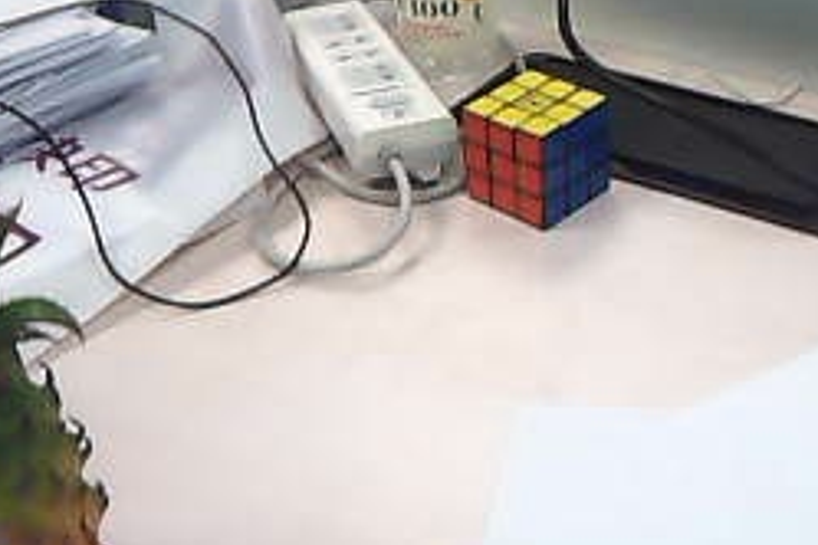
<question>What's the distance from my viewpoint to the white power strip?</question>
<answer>849mm</answer>
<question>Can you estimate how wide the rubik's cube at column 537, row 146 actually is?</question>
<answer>78mm</answer>
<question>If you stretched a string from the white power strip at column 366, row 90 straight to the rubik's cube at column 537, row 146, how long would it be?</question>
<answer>131mm</answer>
